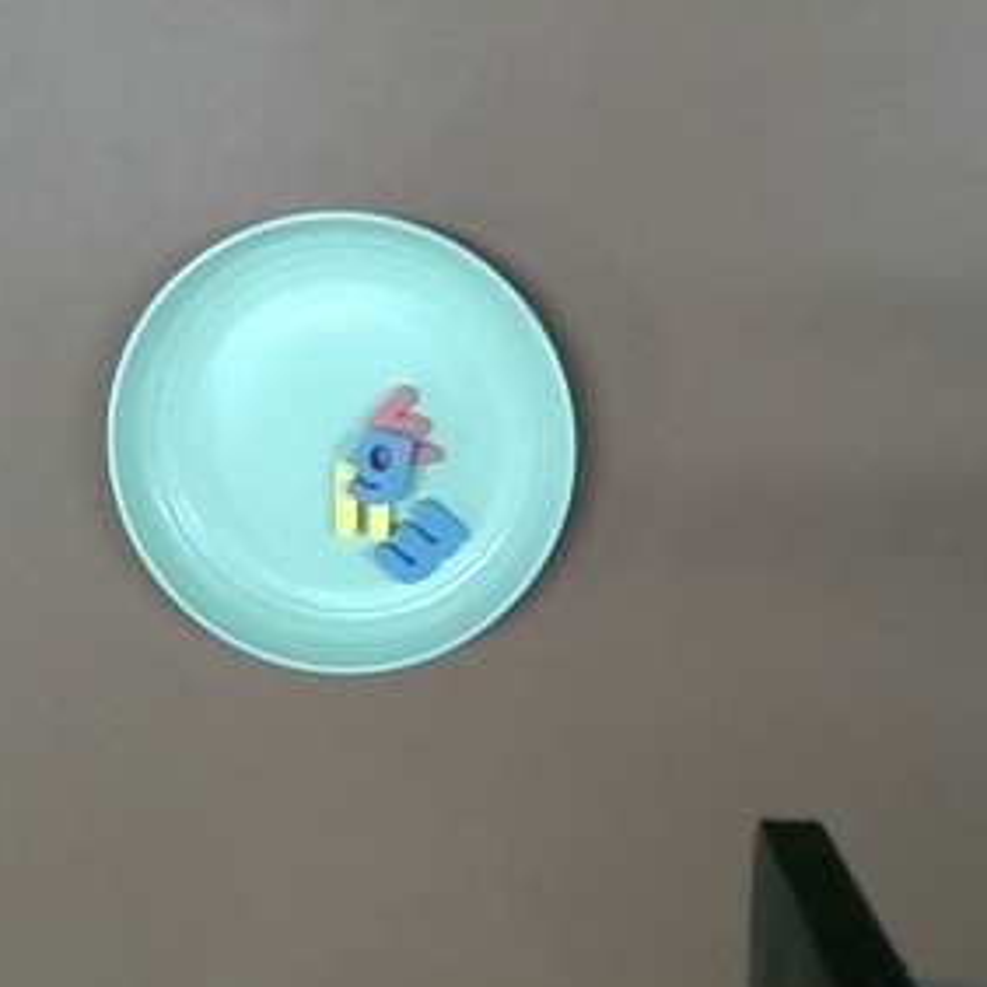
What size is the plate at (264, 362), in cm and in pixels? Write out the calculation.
True size ≈ 20.0 cm
Edges: (110, 442), (575, 442)
Size in pixels = 575 - 110 = 465 px
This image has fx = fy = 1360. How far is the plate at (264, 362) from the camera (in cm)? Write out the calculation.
Depth = focal length · true size / size in pixels = 1360 · 20.0 / 465 = 58.5 cm
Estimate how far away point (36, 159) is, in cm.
59.1
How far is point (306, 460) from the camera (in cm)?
59.9
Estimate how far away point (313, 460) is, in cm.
59.9
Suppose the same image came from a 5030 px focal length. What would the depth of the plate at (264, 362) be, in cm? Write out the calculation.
Depth = focal length · true size / size in pixels = 5030 · 20.0 / 465 = 216.3 cm
